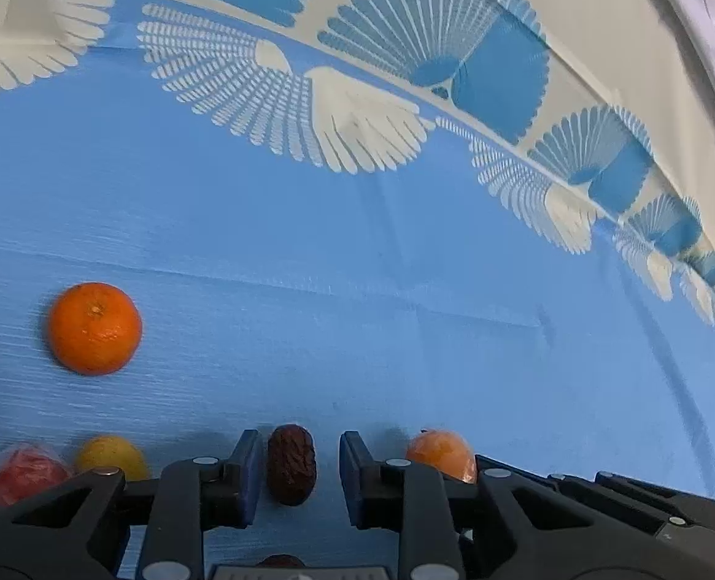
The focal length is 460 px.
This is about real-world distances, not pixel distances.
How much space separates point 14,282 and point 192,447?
4.23 inches

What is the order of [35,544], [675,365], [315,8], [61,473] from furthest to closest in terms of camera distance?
[675,365] > [315,8] > [61,473] > [35,544]

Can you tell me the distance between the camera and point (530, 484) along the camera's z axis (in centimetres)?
9.0

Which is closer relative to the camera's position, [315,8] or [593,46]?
[315,8]

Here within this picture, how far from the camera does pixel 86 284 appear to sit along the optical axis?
15.3 cm

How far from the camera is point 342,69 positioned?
0.388 metres

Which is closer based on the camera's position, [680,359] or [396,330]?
[396,330]

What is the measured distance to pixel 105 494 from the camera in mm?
74

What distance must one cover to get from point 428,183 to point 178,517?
1.122 ft

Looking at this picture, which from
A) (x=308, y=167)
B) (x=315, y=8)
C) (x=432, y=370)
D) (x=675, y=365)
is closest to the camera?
(x=432, y=370)

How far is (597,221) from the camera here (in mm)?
575

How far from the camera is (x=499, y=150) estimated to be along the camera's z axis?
49.0 centimetres

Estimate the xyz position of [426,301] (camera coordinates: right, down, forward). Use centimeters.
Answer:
(4.4, 0.7, 28.8)

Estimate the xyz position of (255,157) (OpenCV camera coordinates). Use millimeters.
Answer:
(-65, -87, 284)

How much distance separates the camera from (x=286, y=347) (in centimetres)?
21.5

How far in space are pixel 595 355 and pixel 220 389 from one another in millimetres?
336

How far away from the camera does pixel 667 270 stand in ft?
2.278

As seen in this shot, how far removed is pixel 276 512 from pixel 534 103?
0.505 meters

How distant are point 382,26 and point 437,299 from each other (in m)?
0.263

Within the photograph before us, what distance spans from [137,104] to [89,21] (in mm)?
106

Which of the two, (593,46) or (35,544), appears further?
(593,46)

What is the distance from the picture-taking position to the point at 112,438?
0.133 metres

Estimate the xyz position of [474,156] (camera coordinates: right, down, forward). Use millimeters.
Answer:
(123, -139, 447)
